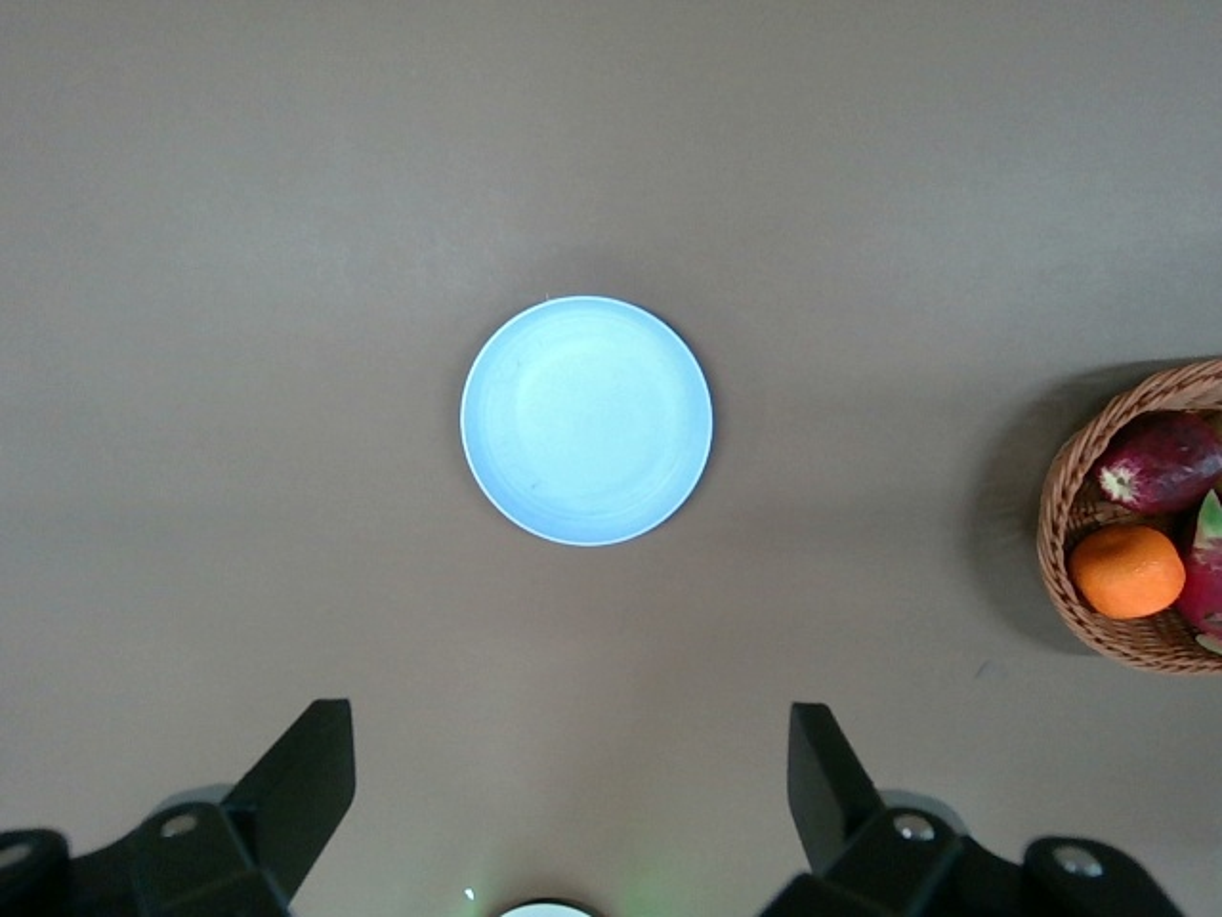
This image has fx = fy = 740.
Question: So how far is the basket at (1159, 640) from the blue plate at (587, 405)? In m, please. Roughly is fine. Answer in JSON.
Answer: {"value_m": 0.49}

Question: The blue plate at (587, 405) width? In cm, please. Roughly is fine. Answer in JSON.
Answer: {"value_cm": 20}

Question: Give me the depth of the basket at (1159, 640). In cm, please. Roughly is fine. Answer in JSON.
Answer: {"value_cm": 58}

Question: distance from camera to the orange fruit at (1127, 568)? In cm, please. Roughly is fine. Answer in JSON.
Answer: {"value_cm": 54}

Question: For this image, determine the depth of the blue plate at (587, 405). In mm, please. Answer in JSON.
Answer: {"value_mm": 597}

